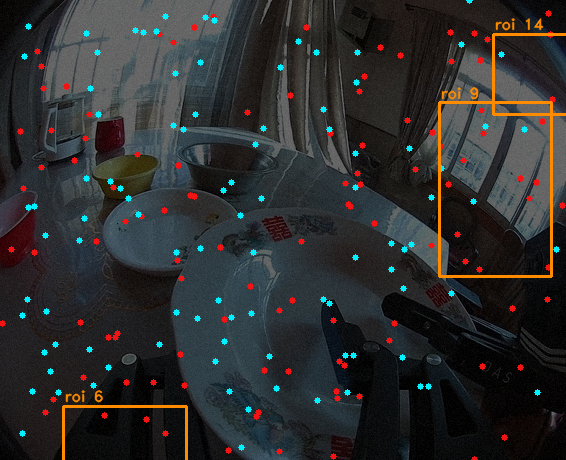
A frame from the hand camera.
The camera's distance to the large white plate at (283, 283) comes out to 14.6 centimetres.
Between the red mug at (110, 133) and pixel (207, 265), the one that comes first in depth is pixel (207, 265).
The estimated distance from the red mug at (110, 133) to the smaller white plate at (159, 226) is 39.7 centimetres.
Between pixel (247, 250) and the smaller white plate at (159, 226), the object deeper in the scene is the smaller white plate at (159, 226).
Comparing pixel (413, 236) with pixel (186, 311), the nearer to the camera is pixel (186, 311).
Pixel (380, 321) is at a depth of 14.7 centimetres.
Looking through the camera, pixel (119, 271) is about 16.5 centimetres away.
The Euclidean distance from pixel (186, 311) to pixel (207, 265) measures 3.0 centimetres.
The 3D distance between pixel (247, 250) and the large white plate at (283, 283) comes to 3.5 centimetres.
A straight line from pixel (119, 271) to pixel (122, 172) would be 22.4 centimetres long.
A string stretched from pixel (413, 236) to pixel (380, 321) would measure 36.3 centimetres.
